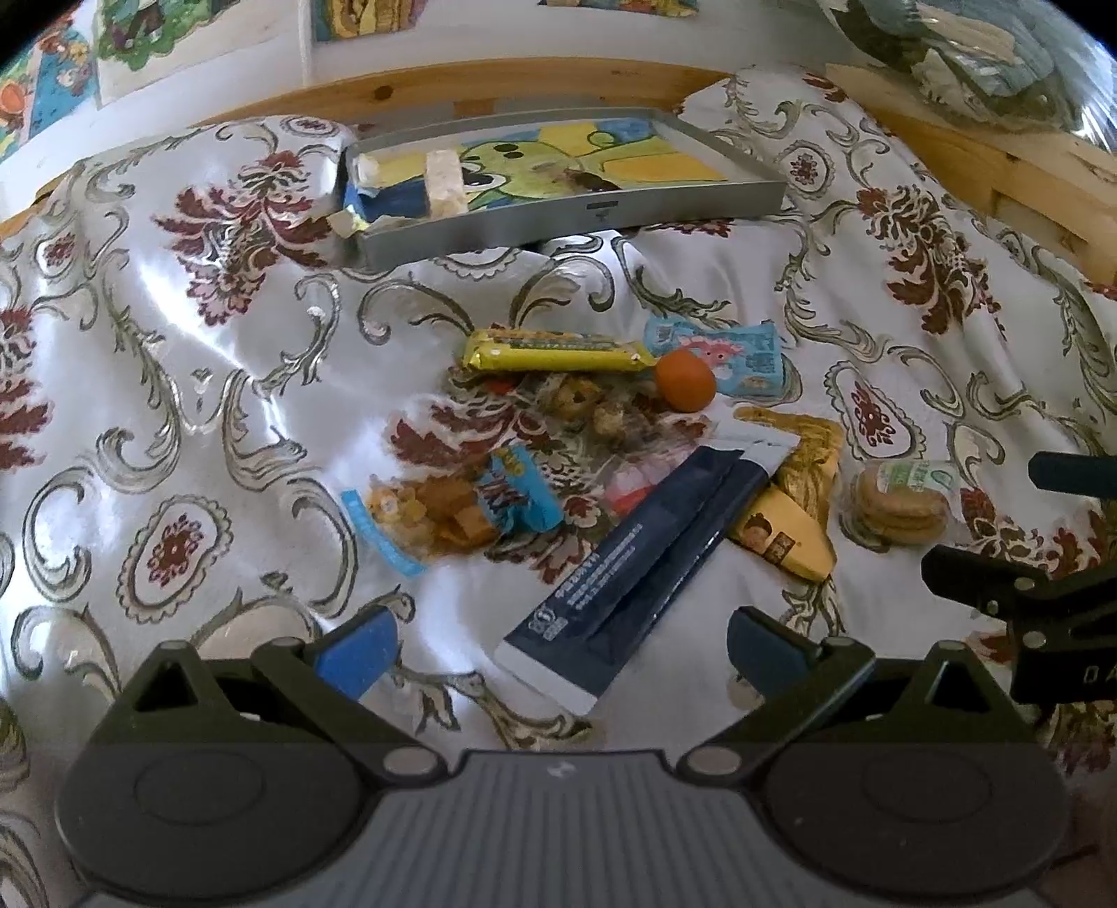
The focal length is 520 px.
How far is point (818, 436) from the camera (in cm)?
24.4
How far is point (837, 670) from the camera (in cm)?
7.7
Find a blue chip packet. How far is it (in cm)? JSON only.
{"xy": [453, 510], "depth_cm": 21.4}
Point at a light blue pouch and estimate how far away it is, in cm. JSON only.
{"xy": [740, 353], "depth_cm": 30.0}
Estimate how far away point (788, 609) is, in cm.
18.5
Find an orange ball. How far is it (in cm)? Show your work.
Location: (685, 379)
Edge pixels: (660, 357), (708, 405)
Size in the image = sqrt((708 - 660)^2 + (405 - 357)^2) = 68 px
Actual size ≈ 3.7 cm
Depth = focal length * actual size / size in the image = 520 * 3.7 / 68 = 28.3 cm
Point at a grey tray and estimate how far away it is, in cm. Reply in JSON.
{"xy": [580, 214], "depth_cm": 32.3}
